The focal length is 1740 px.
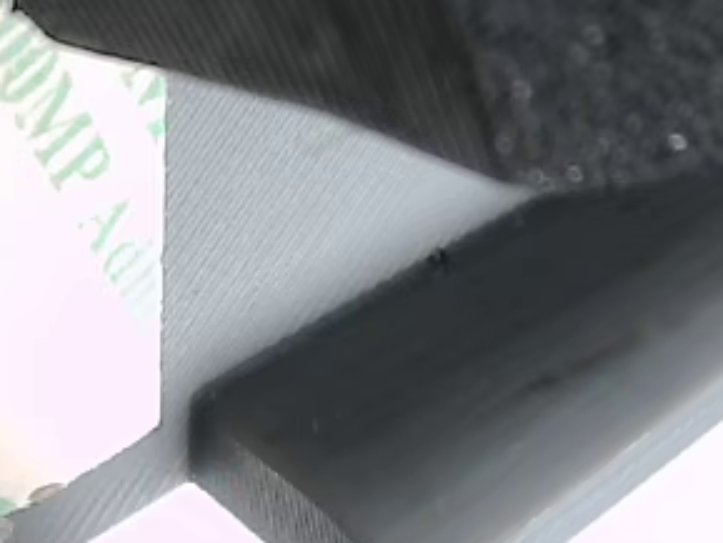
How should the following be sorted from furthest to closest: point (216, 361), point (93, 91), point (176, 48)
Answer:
point (216, 361) > point (93, 91) > point (176, 48)

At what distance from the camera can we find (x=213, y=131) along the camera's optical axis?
100 millimetres

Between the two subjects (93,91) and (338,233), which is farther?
(338,233)

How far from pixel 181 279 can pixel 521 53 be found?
0.05 m

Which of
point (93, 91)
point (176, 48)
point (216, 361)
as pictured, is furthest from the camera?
point (216, 361)

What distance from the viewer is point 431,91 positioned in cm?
5.8

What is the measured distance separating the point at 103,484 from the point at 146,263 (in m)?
0.02

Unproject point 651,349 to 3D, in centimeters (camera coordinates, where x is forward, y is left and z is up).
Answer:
(12.4, -2.1, -0.5)

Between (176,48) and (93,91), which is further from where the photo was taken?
(93,91)

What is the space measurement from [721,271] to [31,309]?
2.32 inches

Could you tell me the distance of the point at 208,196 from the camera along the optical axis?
4.04 inches

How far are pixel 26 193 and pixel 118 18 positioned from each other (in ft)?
0.09

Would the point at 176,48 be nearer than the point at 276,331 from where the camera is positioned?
Yes

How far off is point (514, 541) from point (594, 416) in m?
0.01

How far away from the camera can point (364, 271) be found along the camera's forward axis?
0.12 m

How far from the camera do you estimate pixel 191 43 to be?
0.205 ft

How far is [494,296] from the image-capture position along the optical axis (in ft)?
0.41

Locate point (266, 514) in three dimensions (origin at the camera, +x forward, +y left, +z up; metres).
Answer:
(0.113, 0.006, -0.016)

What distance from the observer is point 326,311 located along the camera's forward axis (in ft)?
0.39

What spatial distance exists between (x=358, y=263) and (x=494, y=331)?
0.036 feet

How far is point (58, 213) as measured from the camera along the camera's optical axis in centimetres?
9.2

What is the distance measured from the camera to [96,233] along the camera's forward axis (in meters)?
0.10

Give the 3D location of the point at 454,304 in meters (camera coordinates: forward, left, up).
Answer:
(0.123, -0.007, -0.002)
